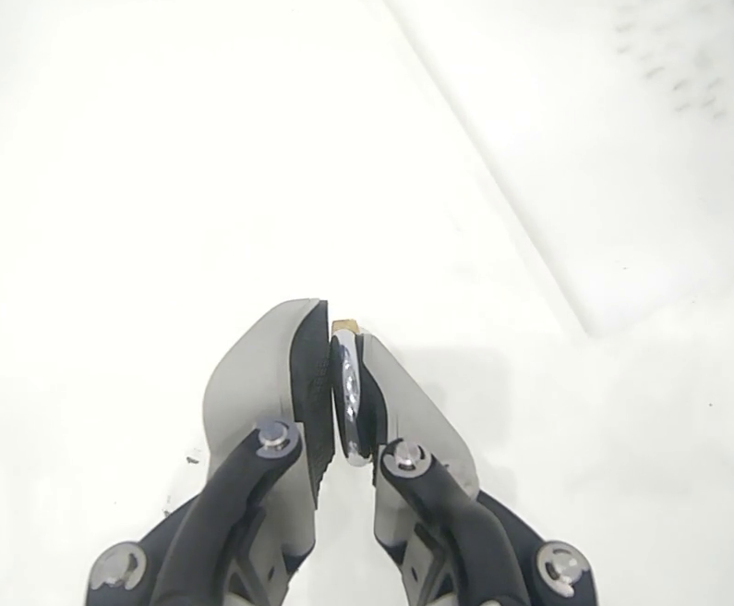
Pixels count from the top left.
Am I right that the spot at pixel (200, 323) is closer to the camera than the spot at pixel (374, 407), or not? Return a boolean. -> False
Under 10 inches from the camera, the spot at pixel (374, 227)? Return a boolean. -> True
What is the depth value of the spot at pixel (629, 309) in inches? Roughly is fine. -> ~7 inches.
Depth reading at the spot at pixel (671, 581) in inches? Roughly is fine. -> ~6 inches.
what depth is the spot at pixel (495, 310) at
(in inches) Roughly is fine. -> ~7 inches.
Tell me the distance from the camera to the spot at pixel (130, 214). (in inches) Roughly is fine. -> ~7 inches.
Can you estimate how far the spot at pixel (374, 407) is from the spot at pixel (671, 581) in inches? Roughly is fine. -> ~6 inches.
